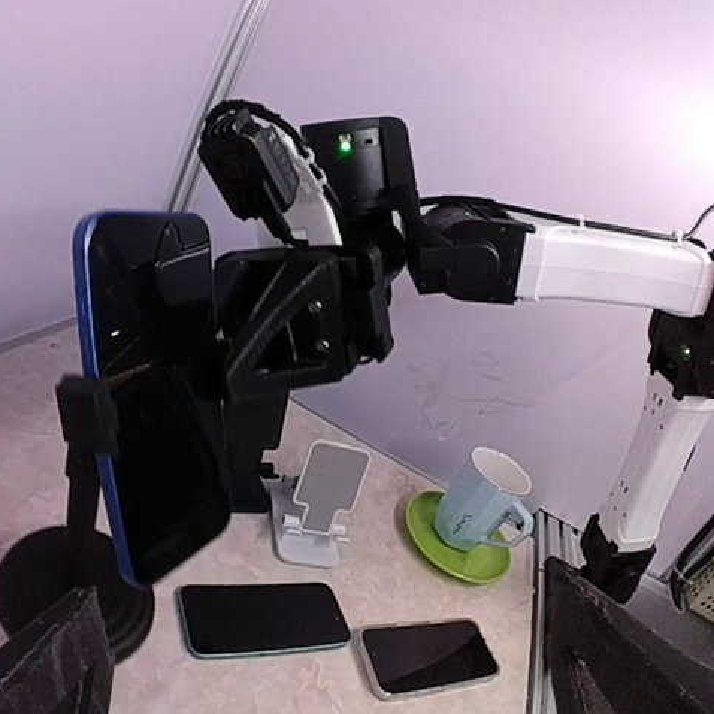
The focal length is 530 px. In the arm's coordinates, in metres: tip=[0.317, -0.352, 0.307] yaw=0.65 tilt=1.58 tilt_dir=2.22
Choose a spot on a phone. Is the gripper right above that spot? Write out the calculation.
Phone: pixel (148, 395)
Going straight down, the gripper lands: below the picture
Offset right in the picture: about -0.058 m
Offset up in the picture: about 0.103 m
Picture right, in the arm's axes = (cos(yaw), sin(yaw)) = (cos(0.65), sin(0.65)) = (0.796, 0.605)
Picture up, in the arm's axes = (-sin(yaw), cos(yaw)) = (-0.605, 0.796)
Move = offset right * picture right + offset up * picture up = -0.058 * (0.796, 0.605) + 0.103 * (-0.605, 0.796) = (-0.108, 0.047) m
Target = tip + move = (0.317, -0.352) + (-0.108, 0.047) = (0.209, -0.305) m
Length of the move = sqrt((-0.108)^2 + 0.047^2) = 0.118 m
Lined up (within 0.02 m)? 0.118 >= 0.02, so no
